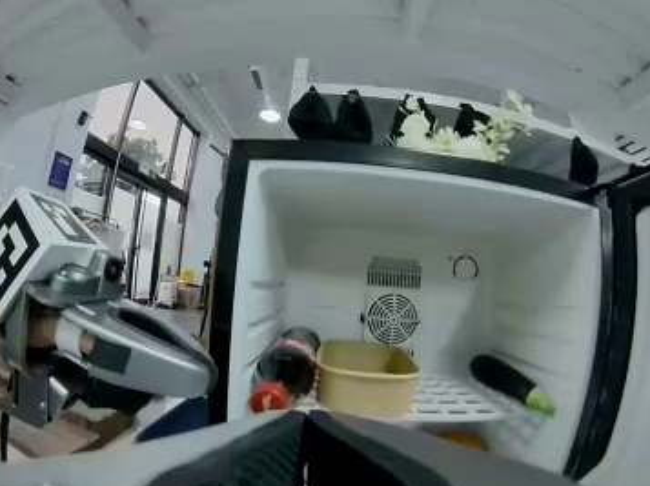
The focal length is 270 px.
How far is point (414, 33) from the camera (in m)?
1.352
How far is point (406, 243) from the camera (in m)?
0.441
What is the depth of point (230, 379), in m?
0.239
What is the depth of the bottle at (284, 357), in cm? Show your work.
Actual size ≈ 5.4 cm
Edges: (265, 353), (316, 365)
Size in the image = √((316 - 265)² + (365 - 353)²) = 52 px
Depth = focal length · actual size / size in the image = 270 · 5.4 / 52 = 28.0 cm
